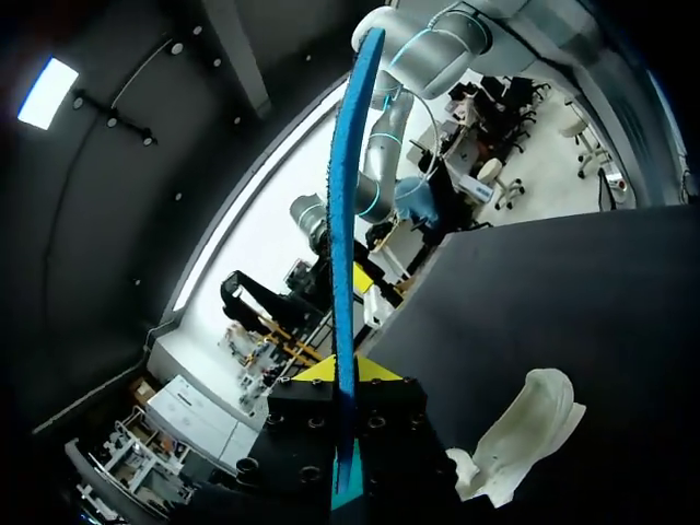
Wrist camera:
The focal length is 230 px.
I need to know which of the point at x=515, y=119 and the insole @ x=345, y=253 is farther from the camera. the point at x=515, y=119
What's the camera's distance to the point at x=508, y=165? about 235 cm
What's the z-distance of the point at x=288, y=165 from the camera? about 306 cm
How far is the point at x=218, y=247 from where the picture was taken? about 305 cm
The insole @ x=345, y=253 and the point at x=186, y=205: distance? about 350 cm
